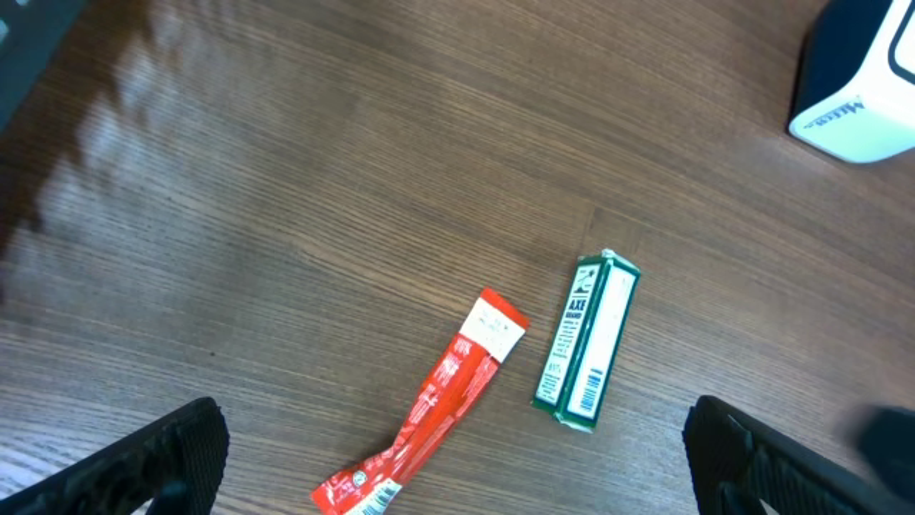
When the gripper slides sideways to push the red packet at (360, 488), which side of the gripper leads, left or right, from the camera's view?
left
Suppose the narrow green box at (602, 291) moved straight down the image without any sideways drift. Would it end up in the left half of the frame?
no
